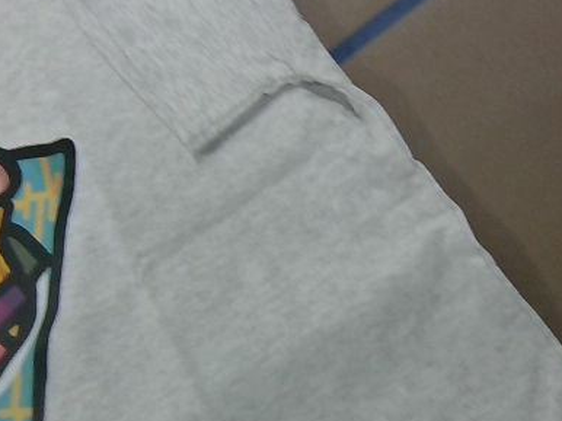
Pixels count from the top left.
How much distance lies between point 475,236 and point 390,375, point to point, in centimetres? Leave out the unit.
7.3
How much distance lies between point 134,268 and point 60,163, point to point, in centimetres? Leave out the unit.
7.6
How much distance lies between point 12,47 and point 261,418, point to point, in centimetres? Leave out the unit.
25.8
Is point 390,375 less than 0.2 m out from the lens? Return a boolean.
false
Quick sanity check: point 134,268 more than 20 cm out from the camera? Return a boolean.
true
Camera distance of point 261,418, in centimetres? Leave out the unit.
31.8
